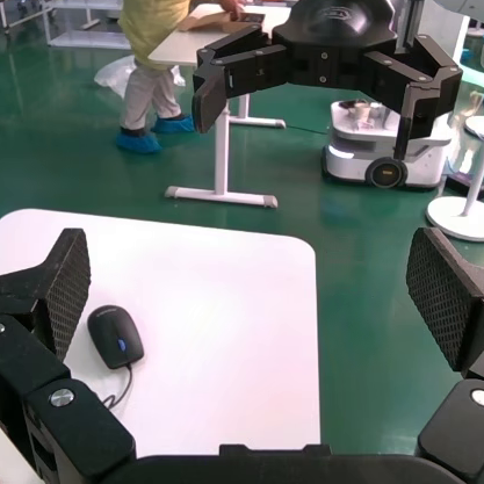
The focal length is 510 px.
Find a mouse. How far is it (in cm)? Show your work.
Position in the image: (114, 336)
Endpoints: (95, 346), (135, 326)
Apparent size = sqrt((135 - 95)^2 + (346 - 326)^2) = 45 px
Real size ≈ 6.0 cm
Distance from the camera = focal length * real size / apparent size = 510 * 6.0 / 45 = 68.0 cm
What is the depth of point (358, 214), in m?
2.56
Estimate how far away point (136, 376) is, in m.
0.66
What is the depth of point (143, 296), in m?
0.79
